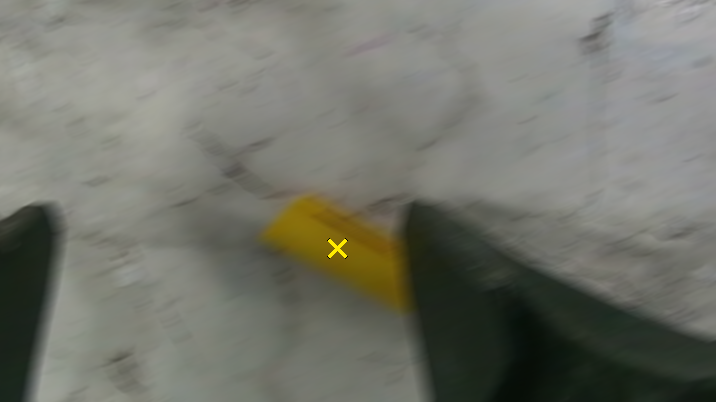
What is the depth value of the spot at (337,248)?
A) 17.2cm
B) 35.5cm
A
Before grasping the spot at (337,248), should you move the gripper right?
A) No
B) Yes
B
